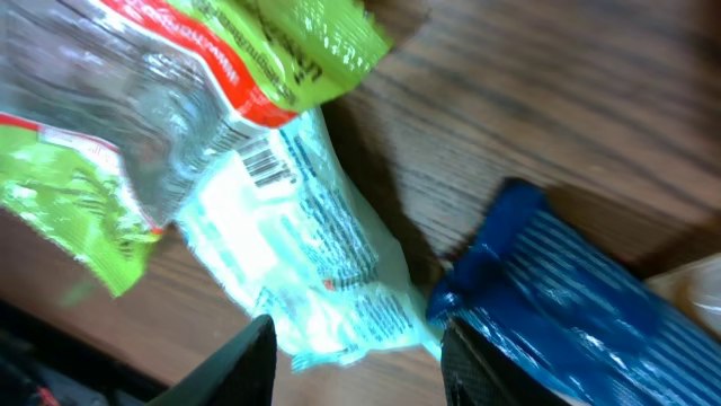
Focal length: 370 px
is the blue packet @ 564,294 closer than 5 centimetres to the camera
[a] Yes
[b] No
[b] No

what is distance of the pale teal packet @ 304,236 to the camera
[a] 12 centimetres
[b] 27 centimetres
[a] 12 centimetres

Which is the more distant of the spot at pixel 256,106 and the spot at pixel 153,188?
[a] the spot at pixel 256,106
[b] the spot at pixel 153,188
[b] the spot at pixel 153,188

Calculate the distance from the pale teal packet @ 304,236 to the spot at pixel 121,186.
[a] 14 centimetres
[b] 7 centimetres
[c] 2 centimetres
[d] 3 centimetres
[b] 7 centimetres

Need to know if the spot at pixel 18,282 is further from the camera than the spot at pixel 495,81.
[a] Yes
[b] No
[a] Yes

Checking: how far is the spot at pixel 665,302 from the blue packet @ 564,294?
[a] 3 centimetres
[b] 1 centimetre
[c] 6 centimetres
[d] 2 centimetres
[a] 3 centimetres

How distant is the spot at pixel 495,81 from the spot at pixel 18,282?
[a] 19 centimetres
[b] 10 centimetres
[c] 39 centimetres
[c] 39 centimetres

